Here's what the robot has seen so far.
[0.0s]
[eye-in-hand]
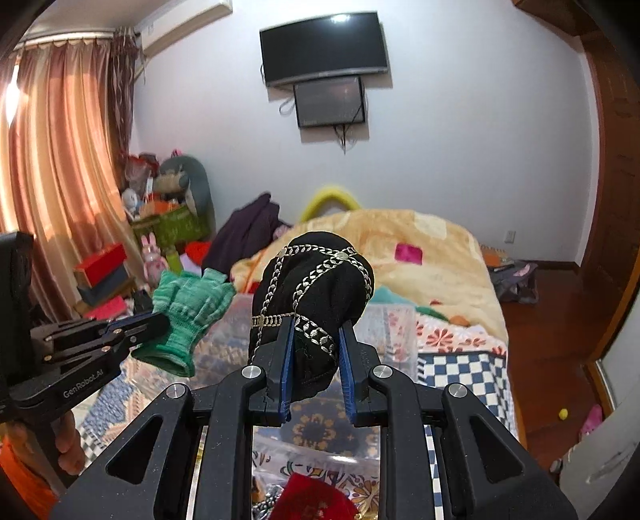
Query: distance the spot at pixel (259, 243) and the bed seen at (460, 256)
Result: 68.9 centimeters
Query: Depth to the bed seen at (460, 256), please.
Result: 65.7 centimeters
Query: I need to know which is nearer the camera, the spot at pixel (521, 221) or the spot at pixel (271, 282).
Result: the spot at pixel (271, 282)
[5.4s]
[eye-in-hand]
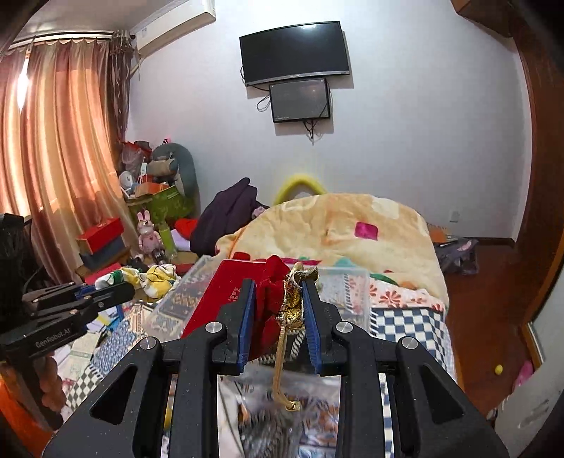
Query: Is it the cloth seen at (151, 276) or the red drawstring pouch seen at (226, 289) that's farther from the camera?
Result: the cloth
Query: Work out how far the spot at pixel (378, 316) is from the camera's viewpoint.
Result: 27.7 centimeters
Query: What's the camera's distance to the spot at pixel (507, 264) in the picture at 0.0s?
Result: 108.8 centimeters
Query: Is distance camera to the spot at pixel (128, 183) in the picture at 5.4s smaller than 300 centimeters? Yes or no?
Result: yes
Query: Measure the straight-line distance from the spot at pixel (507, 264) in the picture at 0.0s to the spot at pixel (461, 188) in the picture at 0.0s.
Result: 55.1 centimeters
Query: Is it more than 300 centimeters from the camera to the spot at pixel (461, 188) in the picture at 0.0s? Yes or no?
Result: no
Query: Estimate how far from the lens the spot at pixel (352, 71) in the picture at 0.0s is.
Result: 105.6 centimeters
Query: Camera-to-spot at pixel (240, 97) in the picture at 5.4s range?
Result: 140.3 centimeters
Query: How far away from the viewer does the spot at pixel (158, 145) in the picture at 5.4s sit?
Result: 176.2 centimeters
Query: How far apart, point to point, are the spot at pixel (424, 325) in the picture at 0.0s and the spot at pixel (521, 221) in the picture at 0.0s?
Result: 162.0 centimeters
